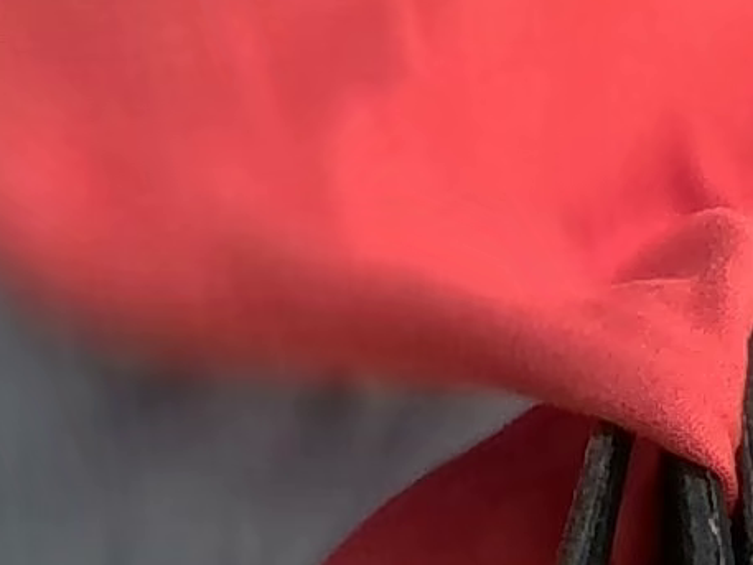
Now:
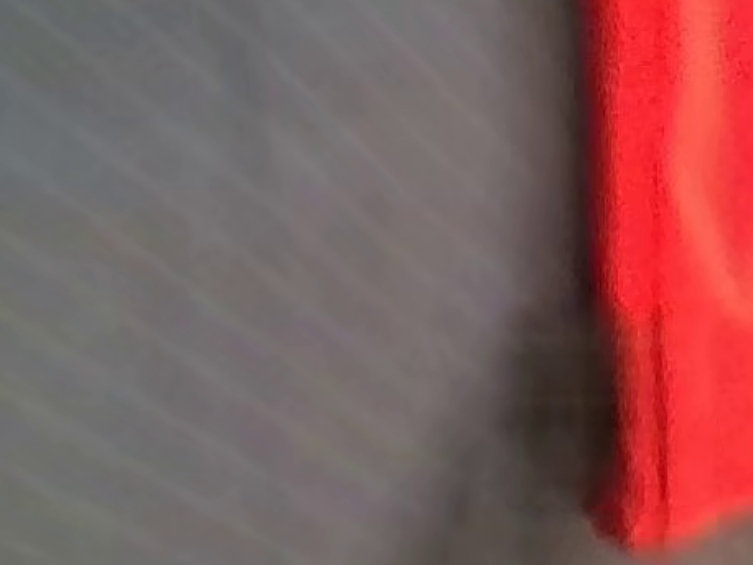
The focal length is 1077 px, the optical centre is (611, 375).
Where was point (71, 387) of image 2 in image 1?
out of view
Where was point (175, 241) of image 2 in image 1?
out of view
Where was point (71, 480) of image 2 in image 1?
out of view
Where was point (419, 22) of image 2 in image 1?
out of view
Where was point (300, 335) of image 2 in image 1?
out of view
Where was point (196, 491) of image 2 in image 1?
out of view
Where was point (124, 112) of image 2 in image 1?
out of view
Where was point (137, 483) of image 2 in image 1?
out of view
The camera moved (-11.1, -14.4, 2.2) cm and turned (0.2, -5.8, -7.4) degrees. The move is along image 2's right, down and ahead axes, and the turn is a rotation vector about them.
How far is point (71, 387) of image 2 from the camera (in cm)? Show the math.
In image 1: out of view, so can't triangulate
Depth ≈ 12.1 cm
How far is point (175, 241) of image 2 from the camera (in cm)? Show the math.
In image 1: out of view, so can't triangulate
Depth ≈ 12.5 cm
